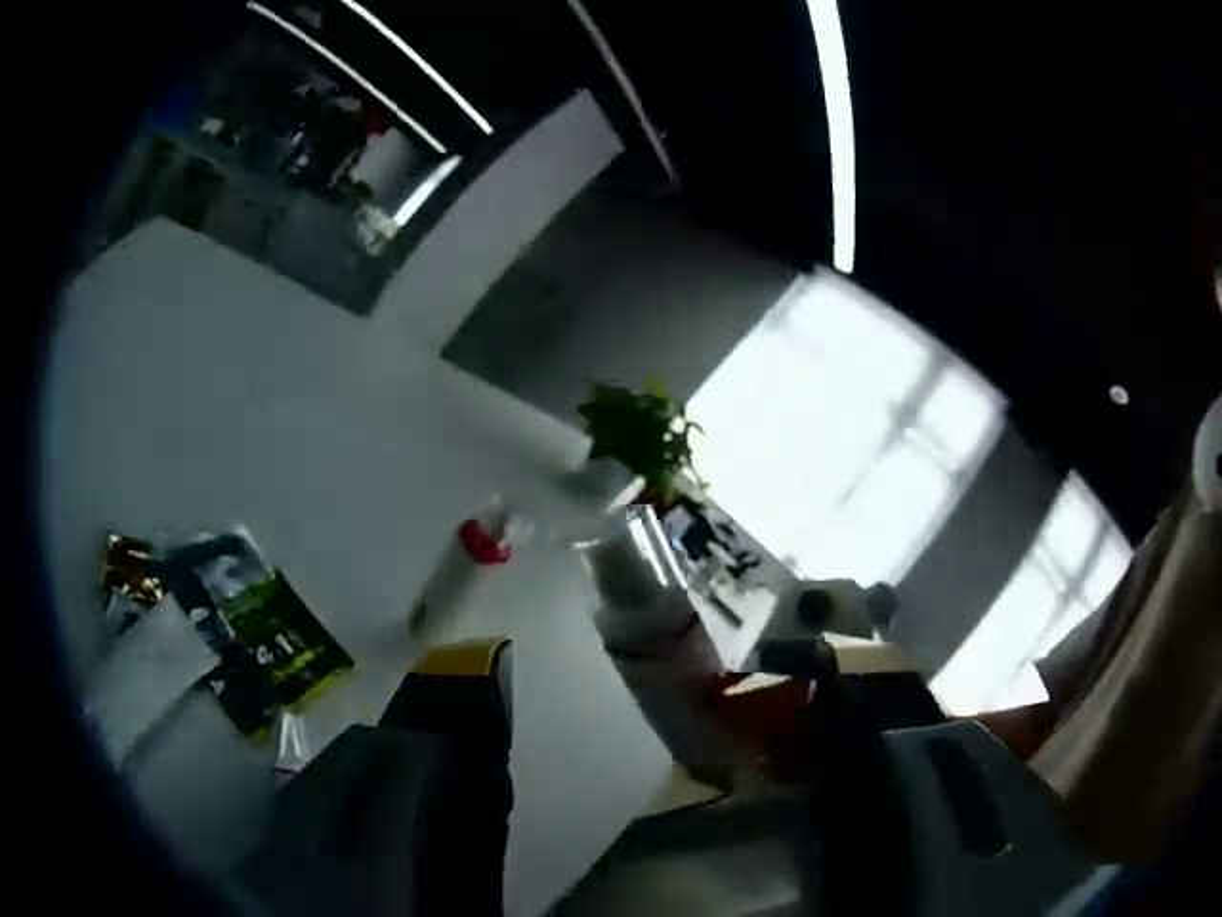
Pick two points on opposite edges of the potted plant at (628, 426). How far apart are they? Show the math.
Real span ≈ 32.9 cm
Edges: (590, 395), (681, 471)
Apparent span = √((681 - 590)² + (471 - 395)²) = 119 px
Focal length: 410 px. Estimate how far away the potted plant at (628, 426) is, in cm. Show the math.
Depth = focal length × real span / apparent span = 410 × 32.9 / 119 = 113.4 cm
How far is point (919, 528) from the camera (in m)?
2.027
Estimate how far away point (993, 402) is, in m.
1.935
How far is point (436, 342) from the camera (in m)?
2.588
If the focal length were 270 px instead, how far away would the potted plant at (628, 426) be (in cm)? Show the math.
Depth = focal length × real span / apparent span = 270 × 32.9 / 119 = 74.6 cm
